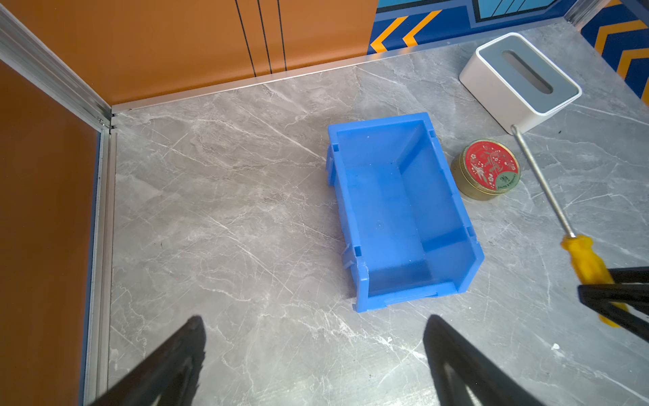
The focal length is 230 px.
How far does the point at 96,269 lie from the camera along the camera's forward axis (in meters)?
0.394

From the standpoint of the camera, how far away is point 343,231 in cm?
38.9

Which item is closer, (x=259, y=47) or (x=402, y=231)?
(x=402, y=231)

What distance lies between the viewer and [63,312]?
0.348 meters

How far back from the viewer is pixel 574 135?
46.7 centimetres

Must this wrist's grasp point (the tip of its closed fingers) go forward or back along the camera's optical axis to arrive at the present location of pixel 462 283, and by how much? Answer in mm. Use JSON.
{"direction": "forward", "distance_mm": 204}

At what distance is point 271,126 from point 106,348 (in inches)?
16.58

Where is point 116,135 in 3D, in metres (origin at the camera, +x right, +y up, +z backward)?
(-0.395, 0.116, -0.448)

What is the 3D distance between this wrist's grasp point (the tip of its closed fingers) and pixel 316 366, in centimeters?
29.0

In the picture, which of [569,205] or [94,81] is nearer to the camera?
[569,205]

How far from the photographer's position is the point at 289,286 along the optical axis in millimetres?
361

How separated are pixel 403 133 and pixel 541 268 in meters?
0.313

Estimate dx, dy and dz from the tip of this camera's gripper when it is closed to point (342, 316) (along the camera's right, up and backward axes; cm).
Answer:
(4.0, -11.7, -25.4)

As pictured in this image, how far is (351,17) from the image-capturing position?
1.558 feet

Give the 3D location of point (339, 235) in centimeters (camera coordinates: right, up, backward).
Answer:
(3.9, -5.9, -38.9)

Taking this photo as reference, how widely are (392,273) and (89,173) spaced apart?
0.604m

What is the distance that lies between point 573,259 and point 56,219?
26.01 inches

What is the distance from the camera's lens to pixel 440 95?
0.496 metres

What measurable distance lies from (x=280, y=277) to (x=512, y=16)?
32.02 inches

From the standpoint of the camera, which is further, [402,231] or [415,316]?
[402,231]

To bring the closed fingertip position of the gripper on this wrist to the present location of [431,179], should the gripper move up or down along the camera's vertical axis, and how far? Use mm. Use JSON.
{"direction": "up", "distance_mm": 78}

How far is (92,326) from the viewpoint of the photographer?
1.162 feet

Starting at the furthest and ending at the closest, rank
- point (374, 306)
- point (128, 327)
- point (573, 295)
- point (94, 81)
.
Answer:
point (94, 81), point (573, 295), point (128, 327), point (374, 306)

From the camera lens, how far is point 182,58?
456 millimetres

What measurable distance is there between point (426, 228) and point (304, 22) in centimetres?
43.6

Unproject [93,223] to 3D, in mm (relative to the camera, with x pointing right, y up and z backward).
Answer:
(-426, -44, -433)

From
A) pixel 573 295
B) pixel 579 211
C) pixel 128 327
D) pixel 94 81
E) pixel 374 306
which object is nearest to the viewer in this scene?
pixel 374 306
